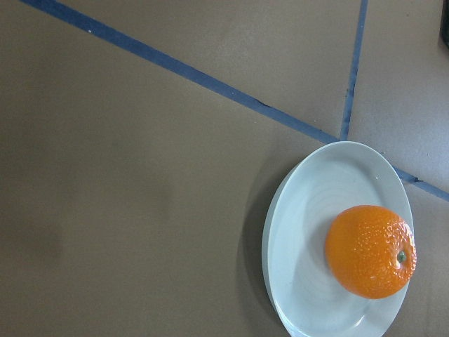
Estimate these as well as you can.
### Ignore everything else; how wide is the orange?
72 millimetres

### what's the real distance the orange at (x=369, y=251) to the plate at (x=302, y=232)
55 millimetres

